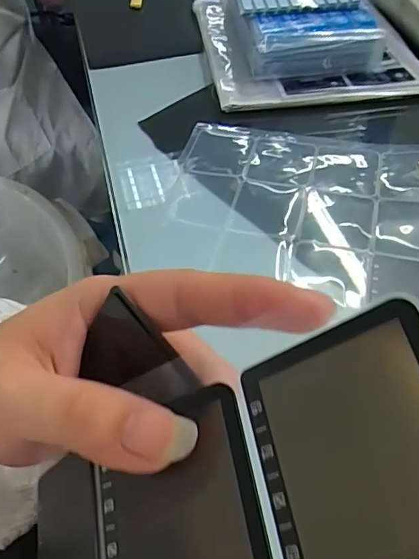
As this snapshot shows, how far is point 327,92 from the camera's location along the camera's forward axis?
1.491 feet

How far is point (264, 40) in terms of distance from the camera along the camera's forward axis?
443 mm

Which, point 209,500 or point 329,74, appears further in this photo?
point 329,74

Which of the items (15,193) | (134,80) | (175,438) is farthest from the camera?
(15,193)

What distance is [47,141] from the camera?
0.852 meters

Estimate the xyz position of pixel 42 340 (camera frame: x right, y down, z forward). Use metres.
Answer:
(-0.055, 0.020, 0.165)

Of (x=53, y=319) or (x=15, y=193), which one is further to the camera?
(x=15, y=193)

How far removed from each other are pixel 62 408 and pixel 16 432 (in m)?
0.018

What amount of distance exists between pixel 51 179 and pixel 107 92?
0.349m

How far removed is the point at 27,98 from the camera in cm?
83.5

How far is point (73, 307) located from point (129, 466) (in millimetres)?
58

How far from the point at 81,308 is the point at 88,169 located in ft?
2.400

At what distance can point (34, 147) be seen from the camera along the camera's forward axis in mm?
805

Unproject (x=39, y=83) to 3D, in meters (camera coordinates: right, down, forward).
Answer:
(-0.280, -0.324, 0.827)

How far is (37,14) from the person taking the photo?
121.2cm

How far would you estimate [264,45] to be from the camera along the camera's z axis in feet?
1.450

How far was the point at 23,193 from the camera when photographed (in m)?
0.725

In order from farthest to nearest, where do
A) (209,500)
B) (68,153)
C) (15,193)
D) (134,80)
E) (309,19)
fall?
(68,153) > (15,193) > (134,80) > (309,19) > (209,500)

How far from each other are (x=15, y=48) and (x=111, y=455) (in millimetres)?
867

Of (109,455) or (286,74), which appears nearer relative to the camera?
(109,455)

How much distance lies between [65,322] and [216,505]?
0.077m

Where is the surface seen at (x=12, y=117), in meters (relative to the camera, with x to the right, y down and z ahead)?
(-0.308, -0.253, 0.784)

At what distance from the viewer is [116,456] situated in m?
0.135
